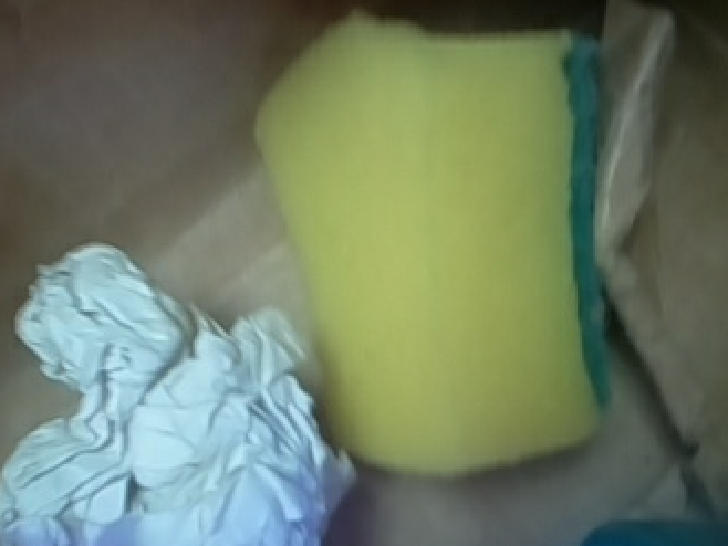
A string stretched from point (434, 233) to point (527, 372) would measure 0.02 metres.
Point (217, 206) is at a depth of 0.12 metres.
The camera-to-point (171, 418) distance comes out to 0.07 metres.
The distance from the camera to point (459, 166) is 0.08 metres.
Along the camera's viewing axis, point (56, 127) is 0.10 metres out.
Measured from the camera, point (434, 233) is 0.08 metres away.
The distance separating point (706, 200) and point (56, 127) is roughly 0.10 metres.
